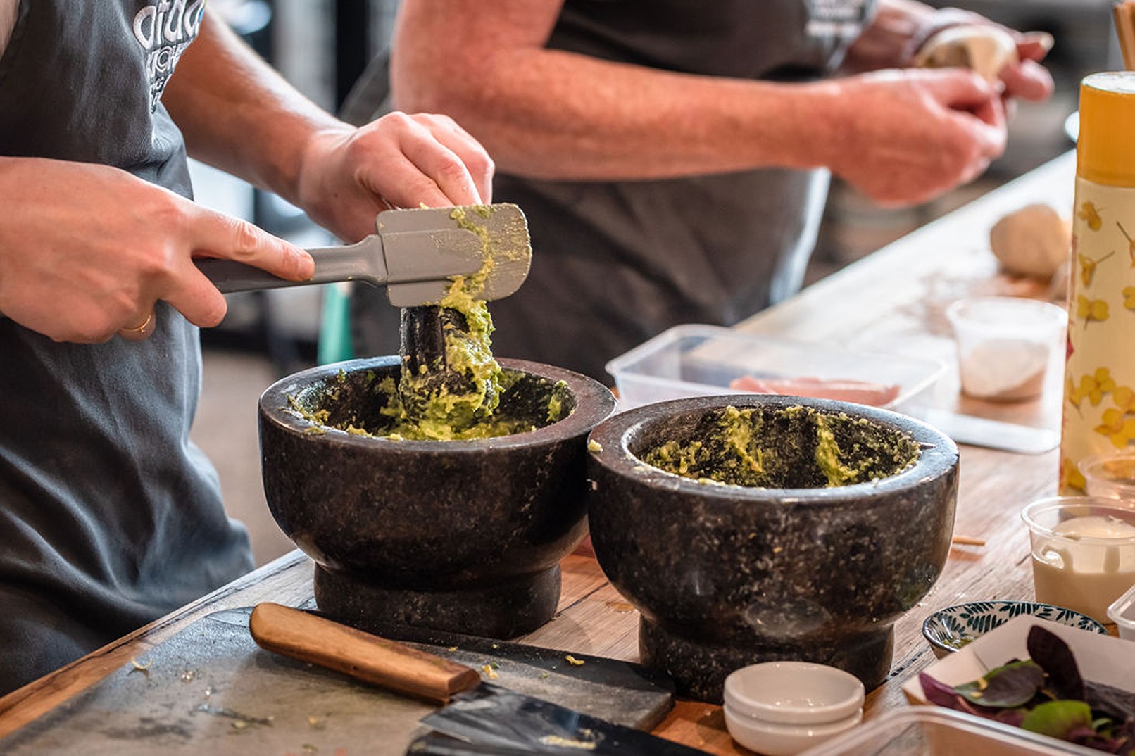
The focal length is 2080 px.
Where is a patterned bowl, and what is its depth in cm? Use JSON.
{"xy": [991, 618], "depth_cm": 116.4}
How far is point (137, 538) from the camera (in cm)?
134.2
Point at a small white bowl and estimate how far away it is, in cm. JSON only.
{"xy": [793, 693], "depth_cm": 108.7}
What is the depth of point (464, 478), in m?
1.120
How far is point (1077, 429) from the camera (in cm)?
131.2
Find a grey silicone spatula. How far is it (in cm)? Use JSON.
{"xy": [411, 255], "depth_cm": 119.0}
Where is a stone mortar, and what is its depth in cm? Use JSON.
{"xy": [765, 548], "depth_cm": 105.8}
